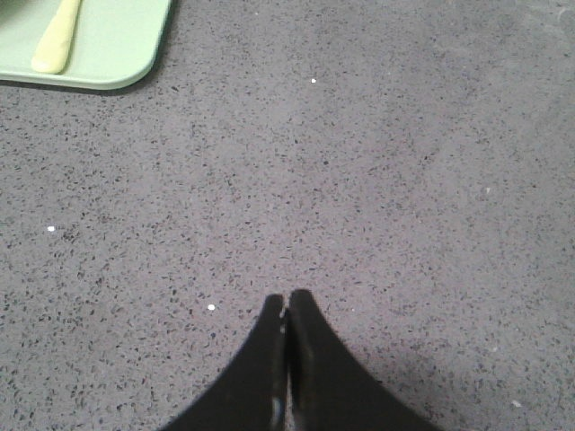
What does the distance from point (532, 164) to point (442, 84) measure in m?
0.092

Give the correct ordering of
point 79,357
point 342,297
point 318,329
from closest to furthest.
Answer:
point 318,329 → point 79,357 → point 342,297

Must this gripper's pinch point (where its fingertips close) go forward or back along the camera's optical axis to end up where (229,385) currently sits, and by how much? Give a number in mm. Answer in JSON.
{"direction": "back", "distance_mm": 43}

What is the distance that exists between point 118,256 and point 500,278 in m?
0.227

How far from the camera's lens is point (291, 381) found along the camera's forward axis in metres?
0.094

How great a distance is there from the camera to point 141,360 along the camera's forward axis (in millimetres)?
226

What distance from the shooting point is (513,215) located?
29.6 cm

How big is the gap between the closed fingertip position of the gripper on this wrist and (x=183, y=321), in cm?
13.8

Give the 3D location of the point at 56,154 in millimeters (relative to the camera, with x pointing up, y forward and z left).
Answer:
(32, 286, 147)

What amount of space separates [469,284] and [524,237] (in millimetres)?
55

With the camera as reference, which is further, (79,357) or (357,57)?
(357,57)

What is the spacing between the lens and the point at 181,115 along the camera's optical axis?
31.4 cm

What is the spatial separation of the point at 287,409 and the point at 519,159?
0.306 m

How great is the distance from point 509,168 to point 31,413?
1.062 ft

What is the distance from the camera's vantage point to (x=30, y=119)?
11.78 inches

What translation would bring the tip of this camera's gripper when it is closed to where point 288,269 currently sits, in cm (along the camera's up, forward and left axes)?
(-0.6, 14.3, 0.1)

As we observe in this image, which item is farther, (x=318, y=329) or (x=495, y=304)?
(x=495, y=304)

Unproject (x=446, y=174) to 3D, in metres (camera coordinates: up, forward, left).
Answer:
(0.021, 0.309, -0.113)

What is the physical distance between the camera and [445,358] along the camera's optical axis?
24.1cm

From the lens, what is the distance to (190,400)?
21.9 centimetres

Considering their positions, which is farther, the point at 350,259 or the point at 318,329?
the point at 350,259

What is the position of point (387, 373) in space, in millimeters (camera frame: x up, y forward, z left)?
(-89, 234, -54)

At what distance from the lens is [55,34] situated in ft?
1.111

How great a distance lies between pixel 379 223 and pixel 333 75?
134 mm

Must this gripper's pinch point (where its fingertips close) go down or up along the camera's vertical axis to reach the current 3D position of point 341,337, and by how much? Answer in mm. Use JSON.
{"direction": "down", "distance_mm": 40}

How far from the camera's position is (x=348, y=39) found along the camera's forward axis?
37.6cm

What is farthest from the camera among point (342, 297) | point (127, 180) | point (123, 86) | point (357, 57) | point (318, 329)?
point (357, 57)
